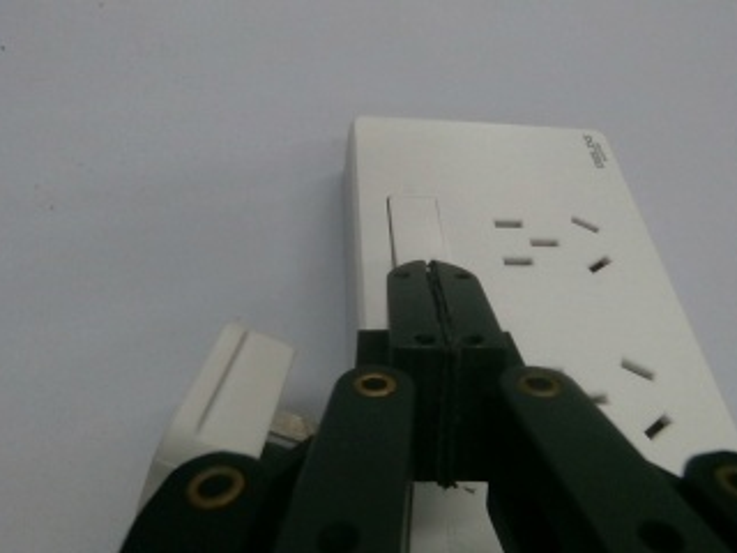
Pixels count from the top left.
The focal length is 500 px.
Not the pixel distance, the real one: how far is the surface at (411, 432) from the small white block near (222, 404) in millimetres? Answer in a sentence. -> A string stretched from the surface at (411, 432) to the small white block near (222, 404) would measure 41 mm.
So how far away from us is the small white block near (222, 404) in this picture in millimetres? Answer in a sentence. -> The camera is separated from the small white block near (222, 404) by 89 mm.
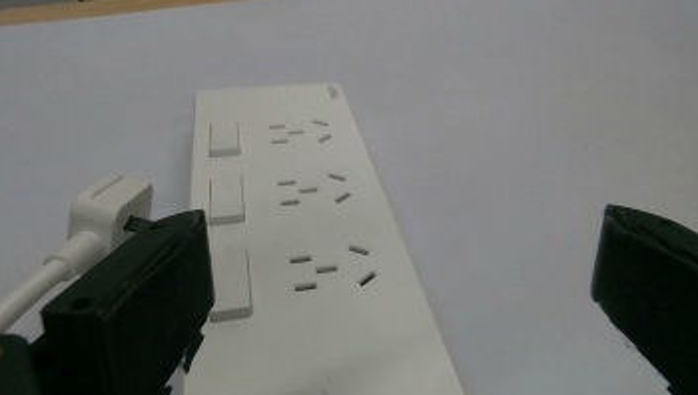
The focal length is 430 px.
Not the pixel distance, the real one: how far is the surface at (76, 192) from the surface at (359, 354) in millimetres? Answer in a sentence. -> A string stretched from the surface at (76, 192) to the surface at (359, 354) would measure 173 mm.
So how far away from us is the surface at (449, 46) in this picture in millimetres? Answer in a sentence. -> The camera is separated from the surface at (449, 46) by 366 mm.
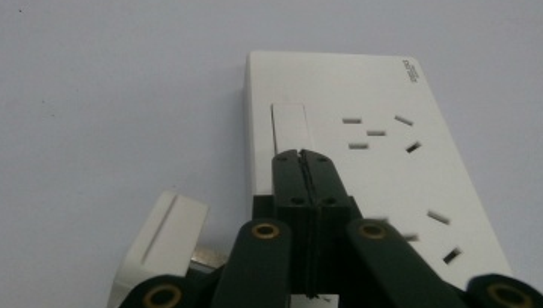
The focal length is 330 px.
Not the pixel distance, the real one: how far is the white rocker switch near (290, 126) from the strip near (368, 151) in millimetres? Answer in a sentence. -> A string stretched from the white rocker switch near (290, 126) to the strip near (368, 151) would measure 33 mm.
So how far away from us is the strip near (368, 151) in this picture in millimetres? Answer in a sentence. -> The camera is separated from the strip near (368, 151) by 130 mm.
